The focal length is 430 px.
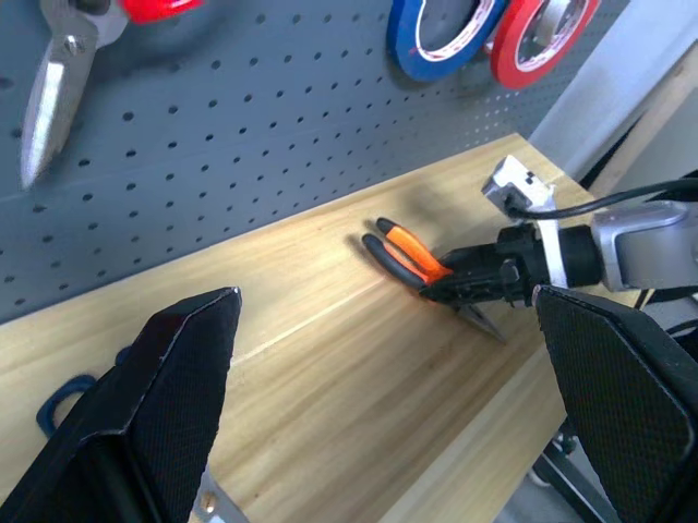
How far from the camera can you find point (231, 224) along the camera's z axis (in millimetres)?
364

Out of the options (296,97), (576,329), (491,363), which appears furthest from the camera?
(491,363)

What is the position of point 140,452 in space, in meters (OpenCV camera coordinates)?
(-0.029, 0.026, 0.059)

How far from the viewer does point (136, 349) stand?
0.070 metres

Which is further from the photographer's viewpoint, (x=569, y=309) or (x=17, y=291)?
(x=17, y=291)

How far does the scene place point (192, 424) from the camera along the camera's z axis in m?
0.074

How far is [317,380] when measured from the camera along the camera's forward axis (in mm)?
312

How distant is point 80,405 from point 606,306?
0.300 ft

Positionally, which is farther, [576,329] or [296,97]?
[296,97]

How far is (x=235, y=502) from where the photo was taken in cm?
24.9

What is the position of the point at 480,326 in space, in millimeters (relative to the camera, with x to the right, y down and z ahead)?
(122, 57, 387)

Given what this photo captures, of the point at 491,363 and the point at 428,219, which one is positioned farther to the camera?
the point at 428,219

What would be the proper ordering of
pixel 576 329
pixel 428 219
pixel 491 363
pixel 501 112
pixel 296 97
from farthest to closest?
pixel 501 112 → pixel 428 219 → pixel 491 363 → pixel 296 97 → pixel 576 329

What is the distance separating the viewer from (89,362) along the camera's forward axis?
0.272 meters

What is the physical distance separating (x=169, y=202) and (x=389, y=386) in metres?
0.215

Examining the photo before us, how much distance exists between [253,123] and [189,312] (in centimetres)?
25.0

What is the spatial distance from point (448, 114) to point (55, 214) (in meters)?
0.393

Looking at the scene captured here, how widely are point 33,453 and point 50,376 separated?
4.6 centimetres

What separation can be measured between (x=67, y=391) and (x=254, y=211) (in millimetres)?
193

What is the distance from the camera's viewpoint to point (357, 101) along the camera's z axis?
356 mm

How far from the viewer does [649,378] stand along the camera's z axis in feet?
0.210

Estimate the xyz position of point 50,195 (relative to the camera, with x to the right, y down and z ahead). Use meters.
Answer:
(-0.171, -0.040, 0.244)

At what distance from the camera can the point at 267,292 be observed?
346 millimetres
